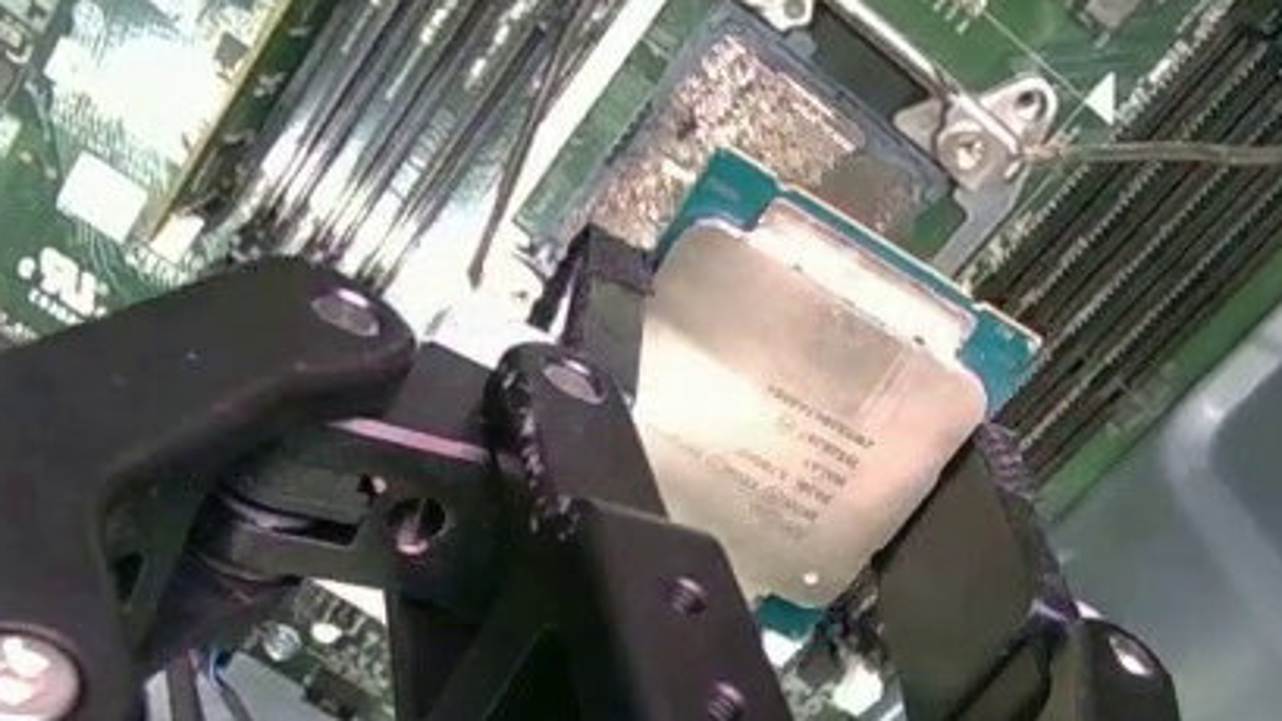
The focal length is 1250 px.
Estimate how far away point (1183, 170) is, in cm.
22.1
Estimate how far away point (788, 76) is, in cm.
21.4
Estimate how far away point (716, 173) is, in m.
0.139
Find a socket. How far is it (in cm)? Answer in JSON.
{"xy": [788, 130], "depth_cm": 21.8}
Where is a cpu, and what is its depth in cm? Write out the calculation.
Position in the image: (822, 396)
Edge pixels: (643, 315), (926, 495)
Apparent span = sqrt((926 - 643)^2 + (495 - 315)^2) = 335 px
True span ≈ 4.2 cm
Depth = focal length * true span / apparent span = 1250 * 4.2 / 335 = 15.7 cm
